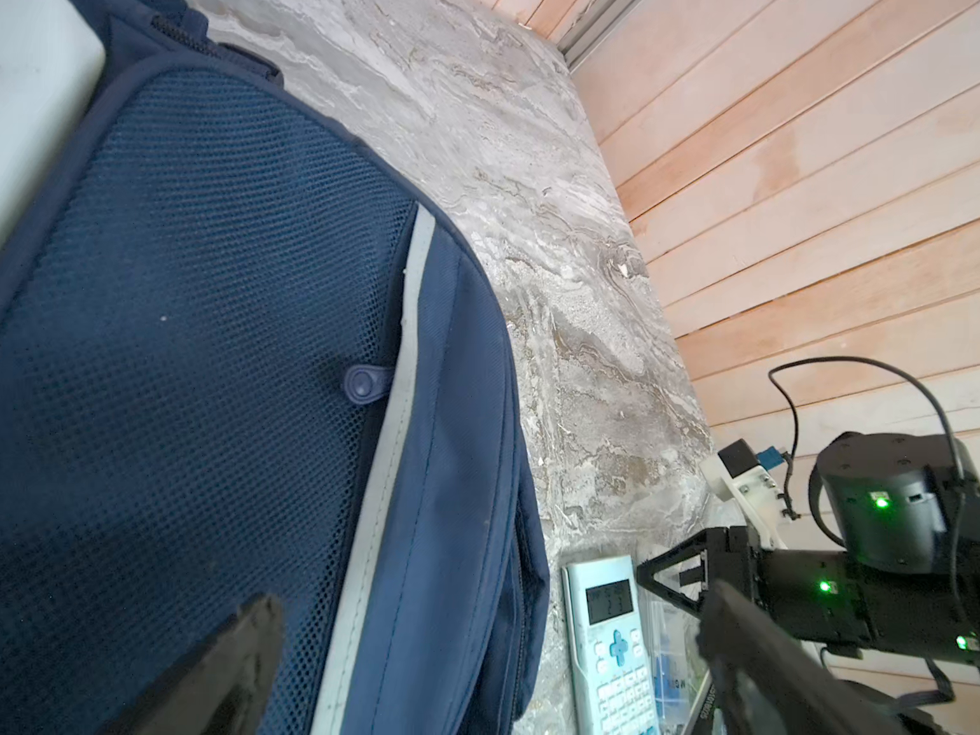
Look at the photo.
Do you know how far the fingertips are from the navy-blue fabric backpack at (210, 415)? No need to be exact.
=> It's 4 inches.
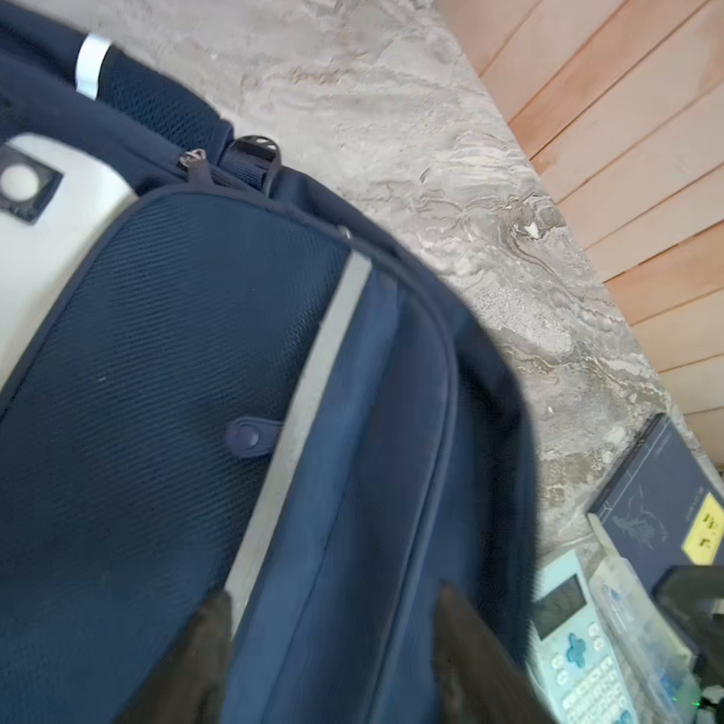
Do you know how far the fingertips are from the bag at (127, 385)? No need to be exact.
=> It's 4 inches.
